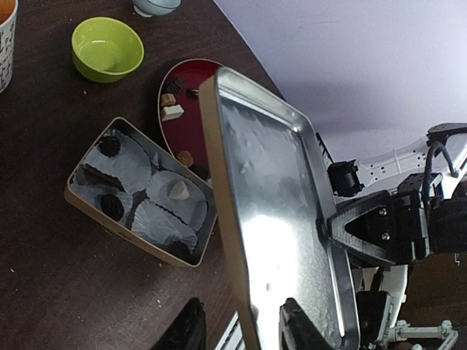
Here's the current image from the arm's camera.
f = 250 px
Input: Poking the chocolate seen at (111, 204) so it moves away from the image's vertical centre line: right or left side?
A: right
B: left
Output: A
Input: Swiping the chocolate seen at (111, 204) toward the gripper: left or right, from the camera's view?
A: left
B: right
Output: B
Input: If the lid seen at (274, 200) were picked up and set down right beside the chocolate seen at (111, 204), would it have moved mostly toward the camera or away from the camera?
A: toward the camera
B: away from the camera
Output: B
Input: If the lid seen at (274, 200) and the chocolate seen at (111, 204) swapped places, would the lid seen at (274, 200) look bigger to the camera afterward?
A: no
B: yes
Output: A
